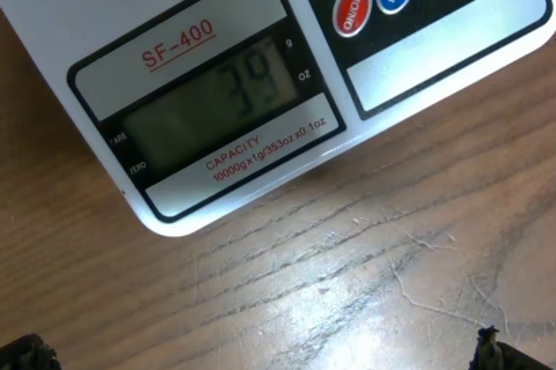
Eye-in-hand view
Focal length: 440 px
### From this photo, how wide is the display at [192, 119]?
0.8 inches

### How far does the display at [192, 119] extend at its longest?
2.0 inches

